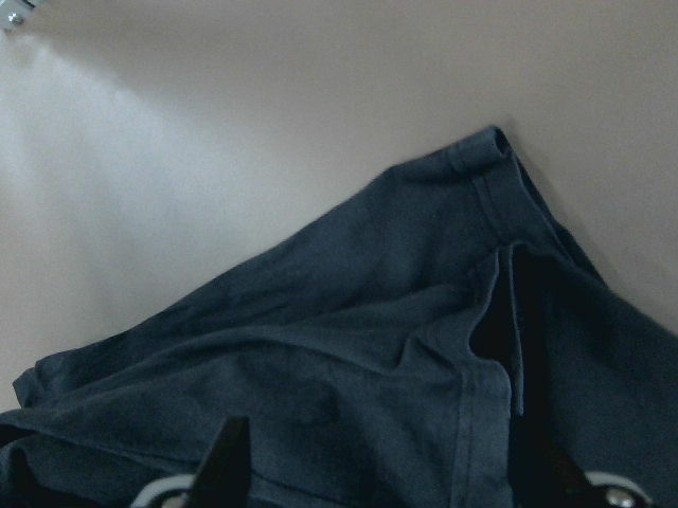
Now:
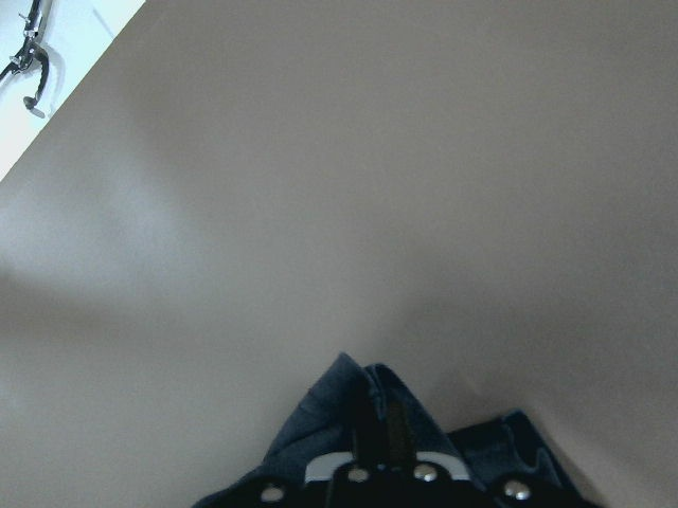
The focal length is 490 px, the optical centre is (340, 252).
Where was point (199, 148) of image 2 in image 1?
out of view
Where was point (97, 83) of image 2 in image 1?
out of view
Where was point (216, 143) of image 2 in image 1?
out of view
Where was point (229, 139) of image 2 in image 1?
out of view
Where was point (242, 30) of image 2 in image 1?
out of view
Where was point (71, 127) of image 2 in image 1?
out of view
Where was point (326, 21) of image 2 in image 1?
out of view
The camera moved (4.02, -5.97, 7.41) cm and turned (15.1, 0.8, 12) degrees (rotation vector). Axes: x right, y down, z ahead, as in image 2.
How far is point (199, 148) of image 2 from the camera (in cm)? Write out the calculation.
Match in image 1: out of view, so can't triangulate
Depth by eye ≈ 32.3 cm
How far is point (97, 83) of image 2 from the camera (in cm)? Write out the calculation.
Match in image 1: out of view, so can't triangulate
Depth by eye ≈ 43.8 cm
